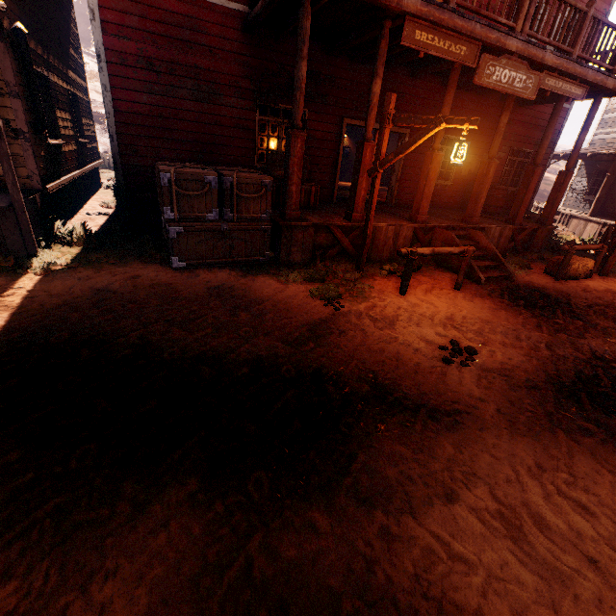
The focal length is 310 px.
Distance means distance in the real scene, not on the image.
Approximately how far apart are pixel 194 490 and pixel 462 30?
8292 millimetres

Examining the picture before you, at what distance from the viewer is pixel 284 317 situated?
15.6 feet

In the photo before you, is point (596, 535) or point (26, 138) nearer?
point (596, 535)

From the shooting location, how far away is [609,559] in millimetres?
2105

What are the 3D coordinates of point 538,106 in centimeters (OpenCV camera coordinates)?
(861, -753, 1151)

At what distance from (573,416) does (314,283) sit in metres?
4.26

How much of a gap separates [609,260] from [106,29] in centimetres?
1356

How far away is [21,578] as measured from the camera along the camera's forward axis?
5.62 ft

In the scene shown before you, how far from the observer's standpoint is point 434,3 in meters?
5.33

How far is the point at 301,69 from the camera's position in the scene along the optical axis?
5449 mm

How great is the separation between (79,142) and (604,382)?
594 inches

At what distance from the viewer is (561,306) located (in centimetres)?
646

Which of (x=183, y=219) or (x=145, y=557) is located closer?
(x=145, y=557)

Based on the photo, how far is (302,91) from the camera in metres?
5.61

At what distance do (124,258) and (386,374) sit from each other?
222 inches

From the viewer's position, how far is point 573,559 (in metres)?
2.11

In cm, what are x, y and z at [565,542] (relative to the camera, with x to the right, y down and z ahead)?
(184, 168, 221)

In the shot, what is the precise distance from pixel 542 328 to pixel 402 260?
11.4 ft

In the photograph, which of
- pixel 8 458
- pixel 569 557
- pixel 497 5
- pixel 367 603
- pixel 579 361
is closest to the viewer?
pixel 367 603

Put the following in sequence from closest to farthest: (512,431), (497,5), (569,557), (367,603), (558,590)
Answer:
(367,603) < (558,590) < (569,557) < (512,431) < (497,5)

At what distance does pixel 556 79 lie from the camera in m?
7.25

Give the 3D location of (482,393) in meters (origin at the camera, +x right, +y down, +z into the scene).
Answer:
(2.05, 1.00, 3.61)

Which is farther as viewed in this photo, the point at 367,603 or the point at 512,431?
the point at 512,431
